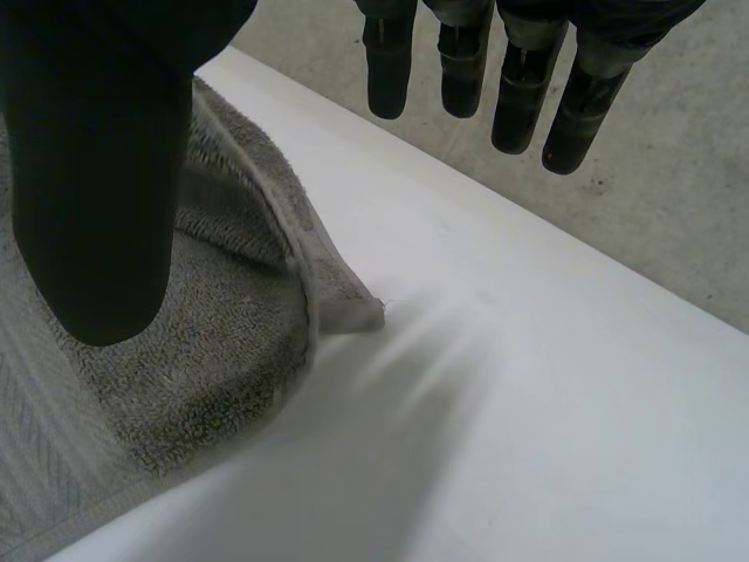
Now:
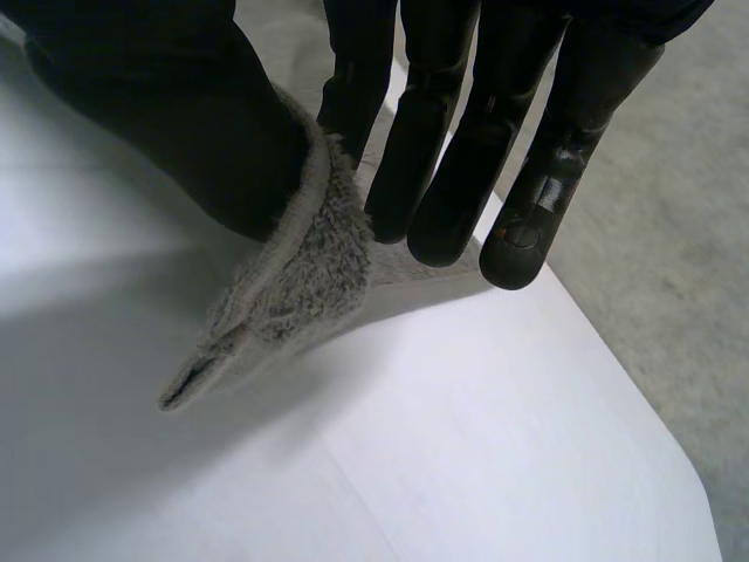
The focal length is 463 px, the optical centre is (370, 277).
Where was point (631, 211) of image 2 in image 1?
[696, 184]
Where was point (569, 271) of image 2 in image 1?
[657, 267]
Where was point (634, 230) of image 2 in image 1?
[709, 201]
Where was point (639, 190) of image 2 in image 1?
[695, 161]
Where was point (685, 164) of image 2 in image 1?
[733, 118]
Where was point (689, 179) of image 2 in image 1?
[746, 130]
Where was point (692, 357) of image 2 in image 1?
out of view
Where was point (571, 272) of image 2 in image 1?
[660, 267]
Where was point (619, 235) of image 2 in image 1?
[695, 213]
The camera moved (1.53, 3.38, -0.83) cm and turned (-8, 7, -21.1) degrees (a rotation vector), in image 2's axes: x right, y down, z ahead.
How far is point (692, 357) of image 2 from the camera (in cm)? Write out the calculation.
Same point in image 1: out of view, so can't triangulate
Estimated depth ≈ 59.5 cm
